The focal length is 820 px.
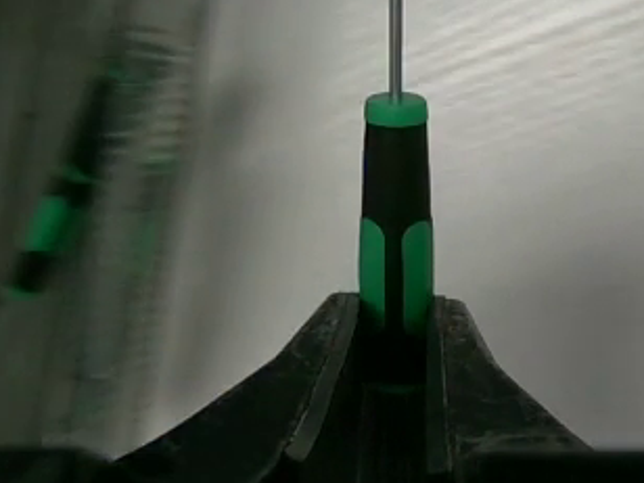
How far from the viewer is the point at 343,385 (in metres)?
0.11

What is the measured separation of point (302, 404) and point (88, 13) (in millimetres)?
280

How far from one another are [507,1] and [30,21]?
17.0 centimetres

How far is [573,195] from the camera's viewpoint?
29.3cm

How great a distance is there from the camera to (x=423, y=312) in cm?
13.5

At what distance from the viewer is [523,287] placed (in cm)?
30.4

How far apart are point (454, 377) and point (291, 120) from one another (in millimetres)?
233

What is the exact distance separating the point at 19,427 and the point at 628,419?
0.25 m

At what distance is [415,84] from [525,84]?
42 millimetres

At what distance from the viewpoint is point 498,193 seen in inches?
11.90

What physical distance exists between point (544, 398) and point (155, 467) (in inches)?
10.00

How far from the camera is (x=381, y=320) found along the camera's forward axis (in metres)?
0.13

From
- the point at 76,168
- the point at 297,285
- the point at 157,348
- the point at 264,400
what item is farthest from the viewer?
the point at 157,348

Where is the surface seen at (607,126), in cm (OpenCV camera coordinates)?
(10.3, -4.2, 28.6)

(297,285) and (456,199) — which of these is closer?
(456,199)

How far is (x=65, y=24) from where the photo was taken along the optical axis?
1.058 ft

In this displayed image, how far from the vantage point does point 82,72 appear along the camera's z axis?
1.103 ft

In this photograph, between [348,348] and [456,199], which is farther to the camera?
[456,199]

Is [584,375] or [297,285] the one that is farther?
[297,285]

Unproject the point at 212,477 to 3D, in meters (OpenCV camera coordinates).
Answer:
(-0.009, 0.020, 0.072)

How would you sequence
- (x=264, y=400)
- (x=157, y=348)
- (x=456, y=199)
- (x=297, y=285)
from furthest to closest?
(x=157, y=348) → (x=297, y=285) → (x=456, y=199) → (x=264, y=400)

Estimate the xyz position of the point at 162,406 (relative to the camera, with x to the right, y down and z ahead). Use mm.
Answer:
(-66, 69, 358)

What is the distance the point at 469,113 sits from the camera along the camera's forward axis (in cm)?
30.2
